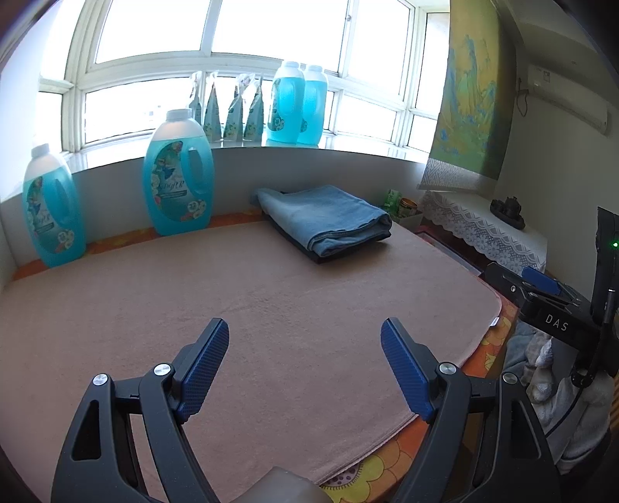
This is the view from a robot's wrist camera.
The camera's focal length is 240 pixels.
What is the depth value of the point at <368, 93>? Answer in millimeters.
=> 1365 mm
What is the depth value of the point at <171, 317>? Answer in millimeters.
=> 293 mm
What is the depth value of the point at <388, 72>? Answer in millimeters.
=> 1364 mm
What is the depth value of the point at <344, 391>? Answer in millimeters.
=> 245 mm
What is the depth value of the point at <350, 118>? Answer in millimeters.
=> 1473 mm
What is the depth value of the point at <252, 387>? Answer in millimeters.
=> 234 mm
